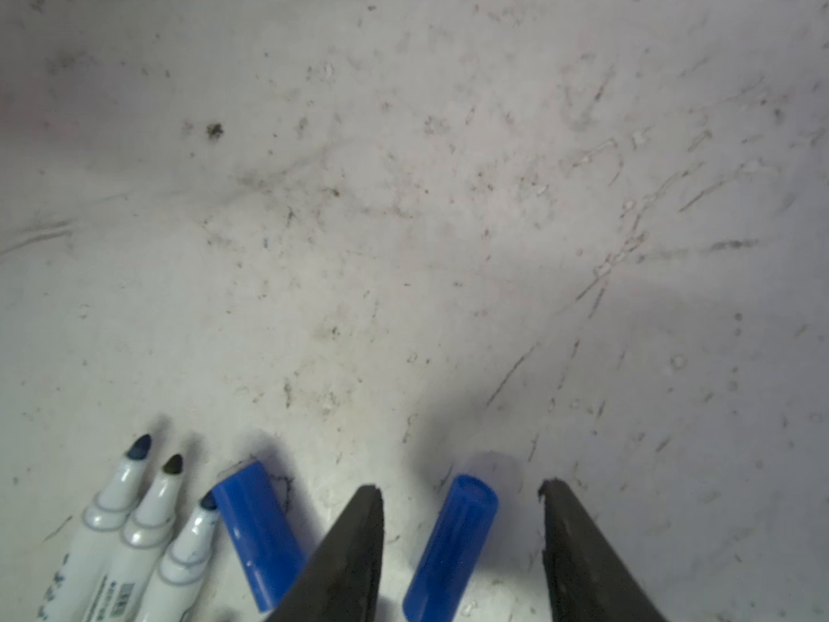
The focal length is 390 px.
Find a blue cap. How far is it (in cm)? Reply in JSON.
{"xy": [451, 550], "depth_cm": 9.9}
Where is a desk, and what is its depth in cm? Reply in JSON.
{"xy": [509, 186], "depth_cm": 11.1}
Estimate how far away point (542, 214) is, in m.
0.110
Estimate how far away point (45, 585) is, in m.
0.128
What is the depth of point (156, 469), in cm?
12.4
